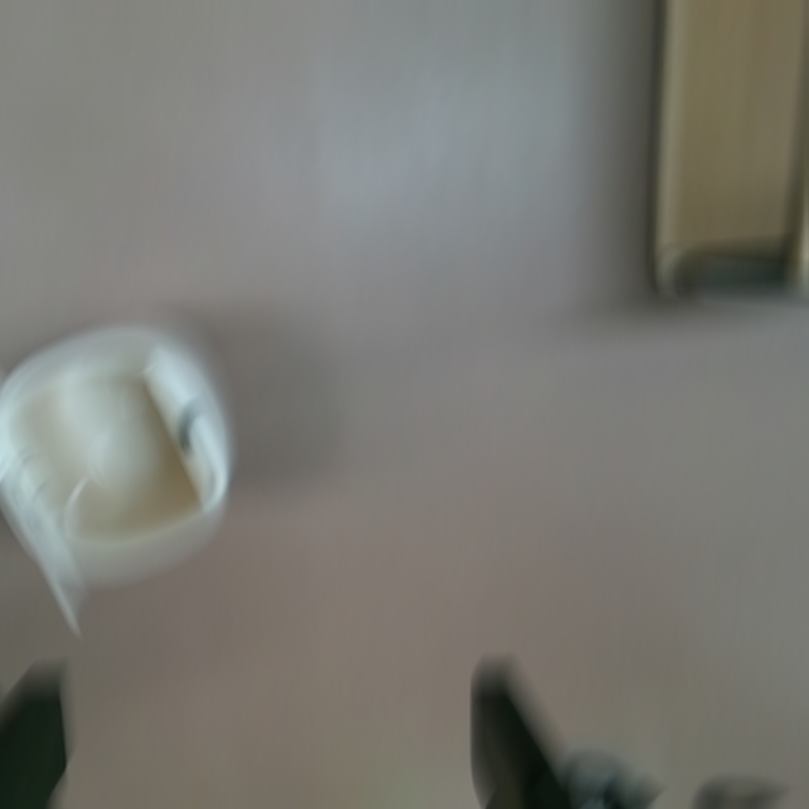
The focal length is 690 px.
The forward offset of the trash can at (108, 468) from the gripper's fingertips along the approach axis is 37 centimeters.
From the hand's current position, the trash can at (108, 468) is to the left.
